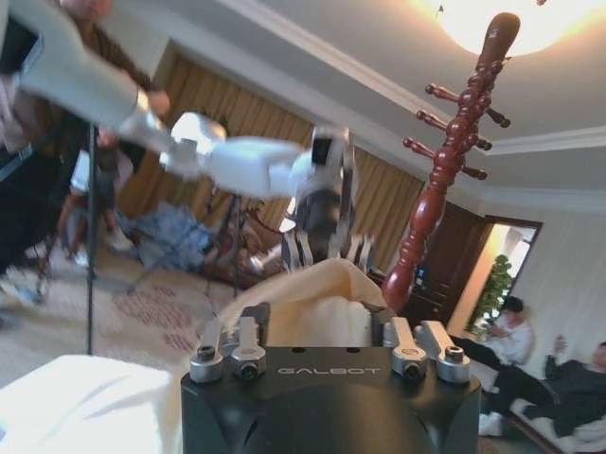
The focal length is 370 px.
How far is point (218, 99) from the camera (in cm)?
463.6
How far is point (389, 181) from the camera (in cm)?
550.1
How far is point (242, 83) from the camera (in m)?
4.550
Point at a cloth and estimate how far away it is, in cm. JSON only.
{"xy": [512, 349], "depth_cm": 377.2}
